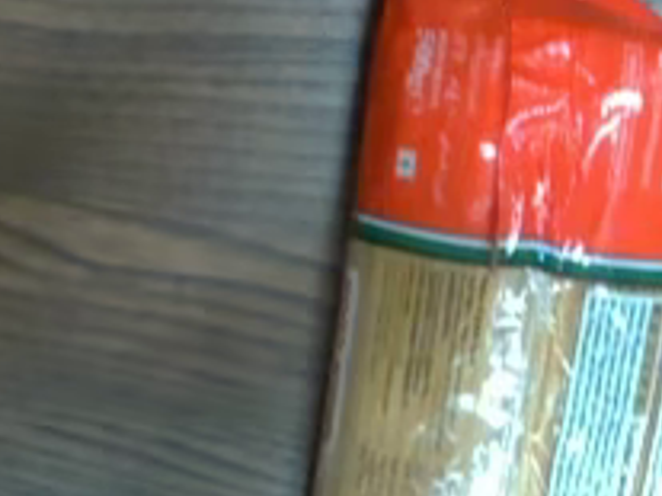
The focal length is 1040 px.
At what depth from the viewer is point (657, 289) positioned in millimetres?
217

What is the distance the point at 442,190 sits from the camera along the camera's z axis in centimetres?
21.6

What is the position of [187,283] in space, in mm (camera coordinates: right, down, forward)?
(-35, 8, 249)

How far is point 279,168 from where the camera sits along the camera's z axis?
0.24 metres

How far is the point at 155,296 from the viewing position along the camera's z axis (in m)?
0.25

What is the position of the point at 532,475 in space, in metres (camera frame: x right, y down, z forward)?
(0.042, 0.047, 0.224)

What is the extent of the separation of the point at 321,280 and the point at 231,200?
2.9cm

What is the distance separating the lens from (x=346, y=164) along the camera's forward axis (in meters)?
0.25

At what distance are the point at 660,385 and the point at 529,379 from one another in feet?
0.09

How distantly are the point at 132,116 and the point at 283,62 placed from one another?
3.8 centimetres

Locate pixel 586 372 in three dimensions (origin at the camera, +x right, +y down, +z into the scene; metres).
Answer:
(0.052, 0.025, 0.219)

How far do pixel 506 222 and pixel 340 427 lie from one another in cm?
6.1

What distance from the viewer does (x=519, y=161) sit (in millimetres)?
211

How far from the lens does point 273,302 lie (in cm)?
25.1

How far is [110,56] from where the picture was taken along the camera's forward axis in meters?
0.24

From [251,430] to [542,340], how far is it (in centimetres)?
7.8

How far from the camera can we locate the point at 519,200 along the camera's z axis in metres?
0.21

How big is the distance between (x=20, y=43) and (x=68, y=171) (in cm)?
3.2
